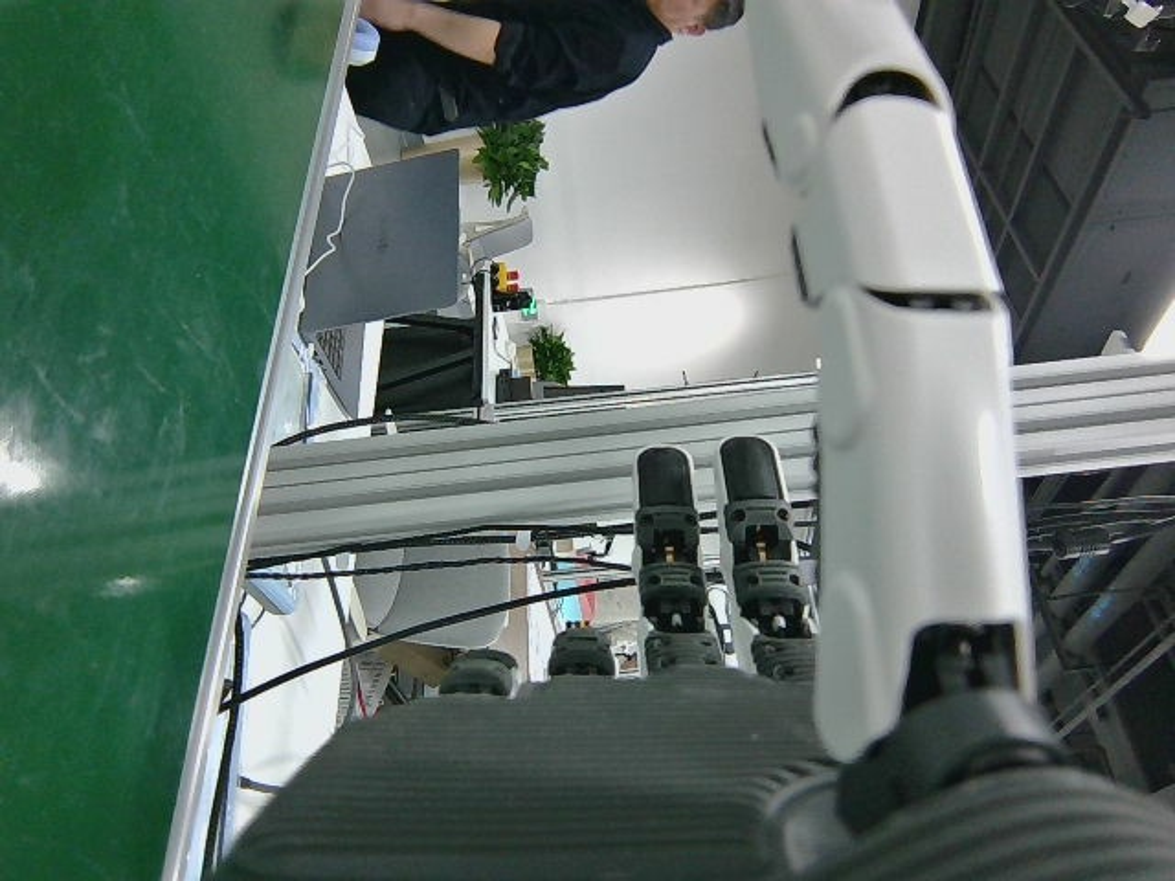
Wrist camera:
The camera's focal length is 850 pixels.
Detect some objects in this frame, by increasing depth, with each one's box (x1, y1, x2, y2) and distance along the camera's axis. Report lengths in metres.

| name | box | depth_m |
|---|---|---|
| aluminum profile beam | [252, 354, 1175, 558] | 0.486 |
| gray laptop | [299, 151, 459, 341] | 1.206 |

